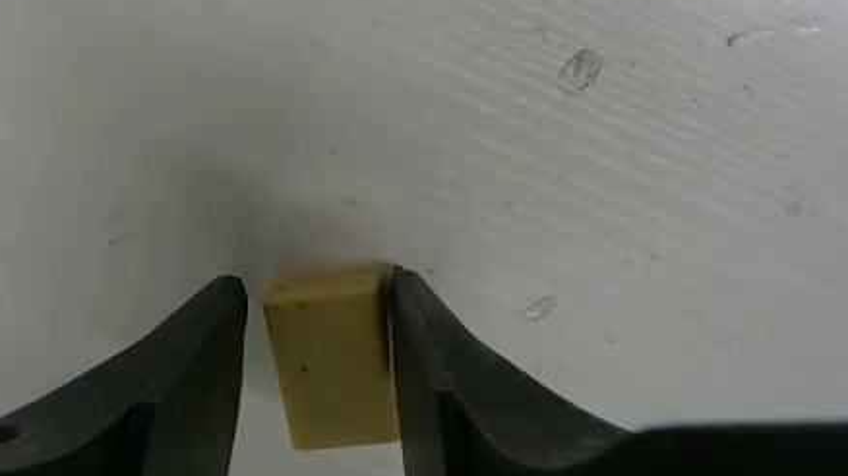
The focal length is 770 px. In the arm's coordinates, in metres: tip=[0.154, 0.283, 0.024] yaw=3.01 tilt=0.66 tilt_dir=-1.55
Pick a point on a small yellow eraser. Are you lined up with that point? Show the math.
Small yellow eraser: pixel (326, 320)
Where the gripper would land, going straight down: (317, 290)
Offset right in the image: about 0.003 m
Offset up in the image: about -0.004 m
Image right, in the arm's axes = (cos(yaw), sin(yaw)) = (cos(3.01), sin(3.01)) = (-0.991, 0.131)
Image up, in the arm's axes = (-sin(yaw), cos(yaw)) = (-0.131, -0.991)
Move = offset right * image right + offset up * image up = 0.003 * (-0.991, 0.131) + (-0.004) * (-0.131, -0.991) = (-0.002, 0.004) m
New position = tip + move = (0.154, 0.283) + (-0.002, 0.004) = (0.152, 0.287) m
Distance to move = sqrt((-0.002)^2 + 0.004^2) = 0.004 m
Lined up (within 0.02 m)? 0.004 < 0.02, so yes
